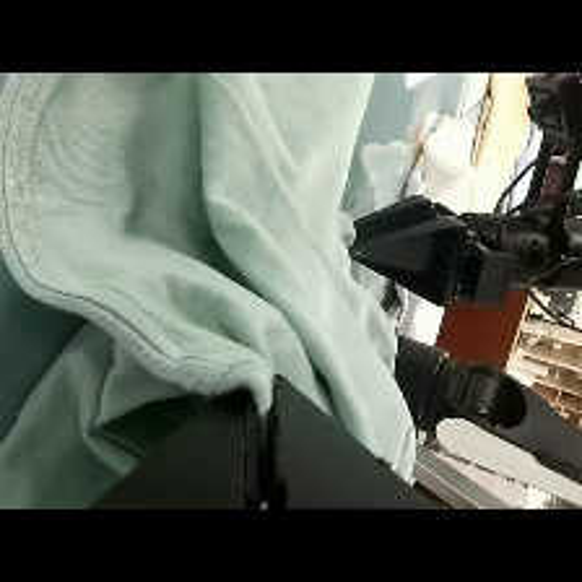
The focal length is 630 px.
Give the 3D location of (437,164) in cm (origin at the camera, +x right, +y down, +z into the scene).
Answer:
(18.4, -15.1, 69.1)

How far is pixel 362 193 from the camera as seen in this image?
0.538m

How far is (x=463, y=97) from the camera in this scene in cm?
76.1

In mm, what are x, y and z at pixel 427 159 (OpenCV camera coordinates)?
(169, -153, 676)

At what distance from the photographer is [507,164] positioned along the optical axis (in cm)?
111.8

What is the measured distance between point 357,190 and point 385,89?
0.278 feet

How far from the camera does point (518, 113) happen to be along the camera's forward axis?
1047mm

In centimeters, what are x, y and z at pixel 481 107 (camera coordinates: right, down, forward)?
(29.3, -26.9, 86.8)

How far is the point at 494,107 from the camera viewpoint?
91.4 centimetres

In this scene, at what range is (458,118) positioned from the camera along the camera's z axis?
76.7 cm

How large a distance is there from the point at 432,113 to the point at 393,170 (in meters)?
0.116

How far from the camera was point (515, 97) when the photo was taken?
0.995 meters

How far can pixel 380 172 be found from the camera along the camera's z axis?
0.564 metres

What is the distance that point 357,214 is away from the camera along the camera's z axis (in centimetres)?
54.4
